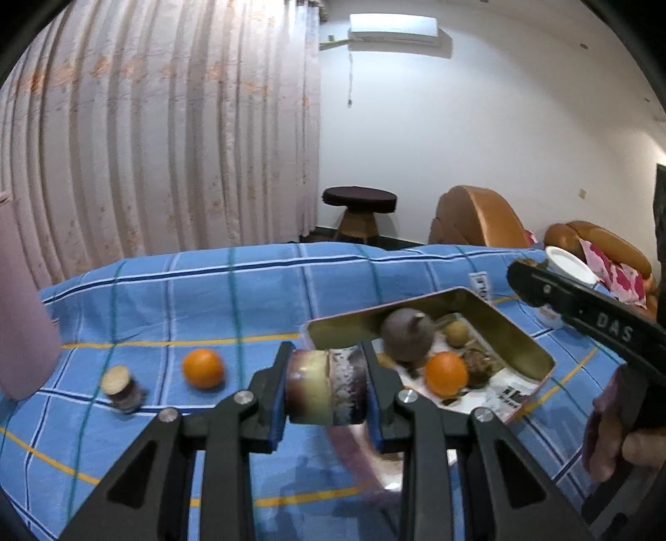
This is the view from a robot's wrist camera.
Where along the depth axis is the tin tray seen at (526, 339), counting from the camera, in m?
0.189
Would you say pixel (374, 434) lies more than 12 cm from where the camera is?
No
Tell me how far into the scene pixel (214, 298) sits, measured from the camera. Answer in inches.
9.8
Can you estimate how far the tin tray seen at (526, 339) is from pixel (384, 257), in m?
0.188
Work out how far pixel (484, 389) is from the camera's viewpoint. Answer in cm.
19.0
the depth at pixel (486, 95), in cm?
148.6
